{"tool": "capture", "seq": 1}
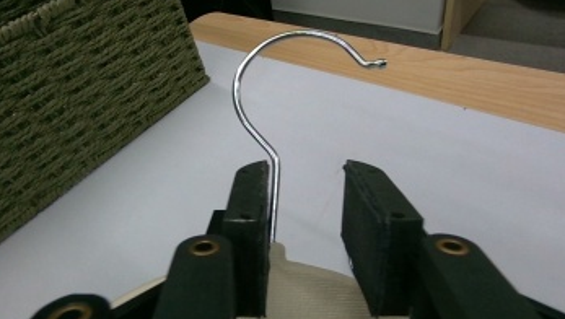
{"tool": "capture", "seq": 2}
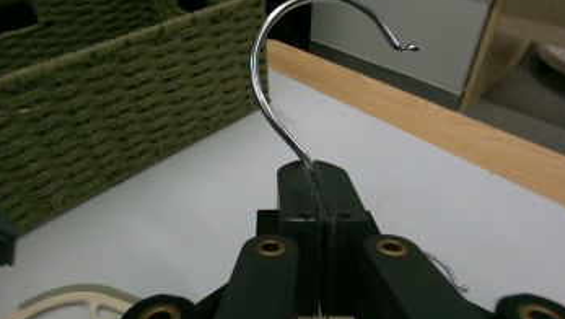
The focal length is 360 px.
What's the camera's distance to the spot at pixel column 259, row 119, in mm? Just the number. 382
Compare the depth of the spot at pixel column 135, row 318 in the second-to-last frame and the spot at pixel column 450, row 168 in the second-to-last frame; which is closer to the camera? spot at pixel column 135, row 318 in the second-to-last frame
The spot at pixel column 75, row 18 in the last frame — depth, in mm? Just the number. 449
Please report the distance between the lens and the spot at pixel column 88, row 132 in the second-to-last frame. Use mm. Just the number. 278
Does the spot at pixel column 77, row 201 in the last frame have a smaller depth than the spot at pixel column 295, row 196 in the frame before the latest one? no
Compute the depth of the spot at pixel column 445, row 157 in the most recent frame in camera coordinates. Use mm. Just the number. 324
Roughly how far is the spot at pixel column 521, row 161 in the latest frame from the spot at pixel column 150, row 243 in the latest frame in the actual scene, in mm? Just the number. 347
